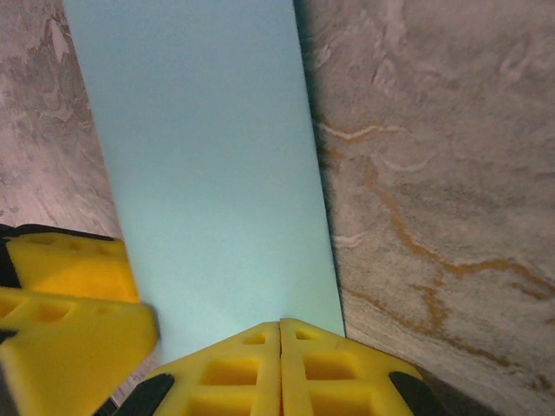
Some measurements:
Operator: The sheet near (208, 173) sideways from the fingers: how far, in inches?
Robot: 0.7 left
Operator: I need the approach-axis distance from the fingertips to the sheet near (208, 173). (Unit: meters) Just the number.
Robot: 0.009
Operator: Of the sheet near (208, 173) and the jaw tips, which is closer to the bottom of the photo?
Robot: the jaw tips
